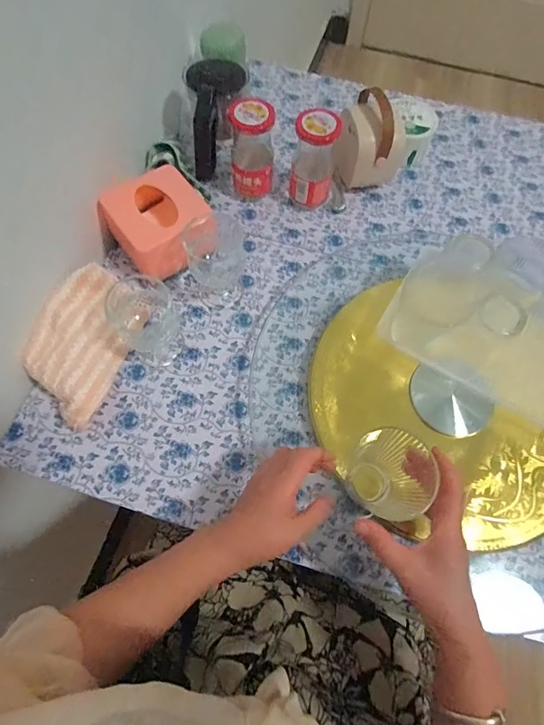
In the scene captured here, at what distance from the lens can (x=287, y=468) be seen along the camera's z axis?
34.5cm

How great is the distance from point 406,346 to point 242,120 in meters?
0.346

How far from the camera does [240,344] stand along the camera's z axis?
1.662 ft

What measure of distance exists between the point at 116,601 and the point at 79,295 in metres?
0.336

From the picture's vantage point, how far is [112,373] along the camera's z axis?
1.500 ft

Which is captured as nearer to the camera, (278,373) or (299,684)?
(299,684)

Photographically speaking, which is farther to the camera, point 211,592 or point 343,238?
point 343,238

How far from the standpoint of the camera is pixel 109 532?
2.798 feet

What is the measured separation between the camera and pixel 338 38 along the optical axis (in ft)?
5.557

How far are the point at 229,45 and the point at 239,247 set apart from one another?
0.983 feet

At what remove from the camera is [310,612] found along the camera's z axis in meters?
0.417

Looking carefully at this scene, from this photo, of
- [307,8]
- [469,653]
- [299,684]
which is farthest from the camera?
[307,8]

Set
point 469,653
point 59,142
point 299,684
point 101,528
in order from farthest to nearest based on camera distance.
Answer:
point 101,528 → point 59,142 → point 299,684 → point 469,653

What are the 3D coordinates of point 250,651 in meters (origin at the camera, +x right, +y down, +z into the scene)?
(-0.019, 0.255, 0.348)

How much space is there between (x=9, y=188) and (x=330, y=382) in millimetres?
400

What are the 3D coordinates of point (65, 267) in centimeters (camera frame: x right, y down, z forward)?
(-26.8, -12.4, 51.2)

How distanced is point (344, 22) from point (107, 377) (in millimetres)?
1949

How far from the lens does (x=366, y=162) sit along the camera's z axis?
0.554m

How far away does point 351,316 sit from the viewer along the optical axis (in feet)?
1.630

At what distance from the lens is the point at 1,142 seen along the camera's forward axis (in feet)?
1.251

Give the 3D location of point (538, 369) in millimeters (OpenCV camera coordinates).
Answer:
(330, 8, 489)

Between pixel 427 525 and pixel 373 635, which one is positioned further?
pixel 373 635

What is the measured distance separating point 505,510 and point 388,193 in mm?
477
